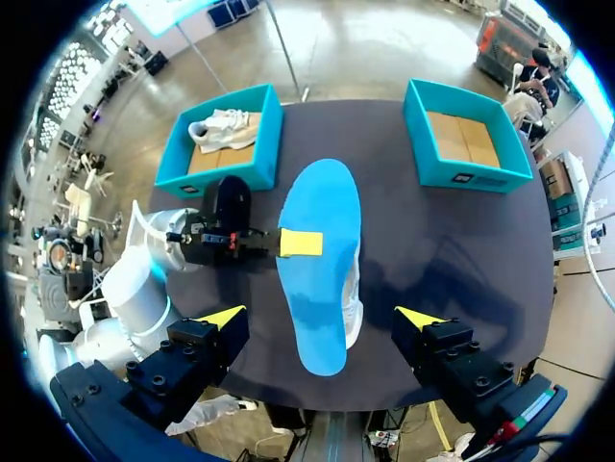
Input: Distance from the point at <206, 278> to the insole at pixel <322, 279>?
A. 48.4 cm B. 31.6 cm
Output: A
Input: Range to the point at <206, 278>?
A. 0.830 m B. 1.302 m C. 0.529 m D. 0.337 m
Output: C
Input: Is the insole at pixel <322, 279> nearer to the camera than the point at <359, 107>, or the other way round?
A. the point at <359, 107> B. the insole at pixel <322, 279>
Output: B
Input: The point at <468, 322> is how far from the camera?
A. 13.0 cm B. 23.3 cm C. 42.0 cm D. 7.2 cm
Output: C
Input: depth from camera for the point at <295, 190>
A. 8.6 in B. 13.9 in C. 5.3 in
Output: A
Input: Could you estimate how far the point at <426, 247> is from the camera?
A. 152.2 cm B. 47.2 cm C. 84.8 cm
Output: B
